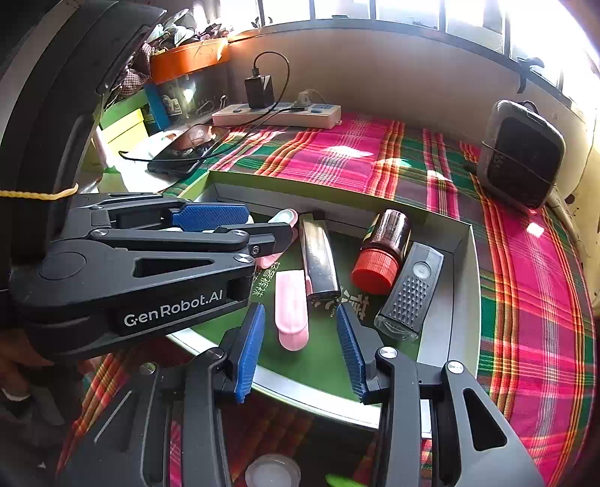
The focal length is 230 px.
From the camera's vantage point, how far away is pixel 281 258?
17.4cm

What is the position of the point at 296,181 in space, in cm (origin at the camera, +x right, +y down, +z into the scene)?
(-0.2, -5.6, 18.1)

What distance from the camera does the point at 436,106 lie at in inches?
12.75

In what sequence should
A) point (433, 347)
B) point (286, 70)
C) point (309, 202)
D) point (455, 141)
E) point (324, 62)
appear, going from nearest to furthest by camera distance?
point (433, 347) < point (309, 202) < point (455, 141) < point (324, 62) < point (286, 70)

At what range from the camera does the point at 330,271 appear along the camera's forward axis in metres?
0.152

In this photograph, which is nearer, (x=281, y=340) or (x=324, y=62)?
(x=281, y=340)

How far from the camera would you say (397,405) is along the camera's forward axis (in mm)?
51

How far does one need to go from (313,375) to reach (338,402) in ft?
0.073

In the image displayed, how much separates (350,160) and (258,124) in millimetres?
214

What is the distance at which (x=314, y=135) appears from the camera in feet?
1.048

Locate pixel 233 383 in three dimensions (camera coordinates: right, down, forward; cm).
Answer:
(-2.2, 4.4, 6.7)

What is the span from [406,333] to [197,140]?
1.236 ft

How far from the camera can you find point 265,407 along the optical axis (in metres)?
0.109

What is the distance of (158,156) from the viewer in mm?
272

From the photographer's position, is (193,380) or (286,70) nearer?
(193,380)

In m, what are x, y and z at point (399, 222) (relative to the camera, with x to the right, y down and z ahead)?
(0.070, -0.020, 0.148)

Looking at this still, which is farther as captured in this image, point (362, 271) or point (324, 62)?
point (324, 62)

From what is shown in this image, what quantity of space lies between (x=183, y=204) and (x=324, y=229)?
0.341 feet

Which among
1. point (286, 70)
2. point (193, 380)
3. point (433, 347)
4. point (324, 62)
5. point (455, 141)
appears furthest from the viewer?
point (286, 70)

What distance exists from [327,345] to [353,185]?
0.545ft

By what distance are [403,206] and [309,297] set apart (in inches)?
3.71

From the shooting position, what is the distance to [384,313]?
0.388 feet

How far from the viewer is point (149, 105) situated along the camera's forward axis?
15.97 inches
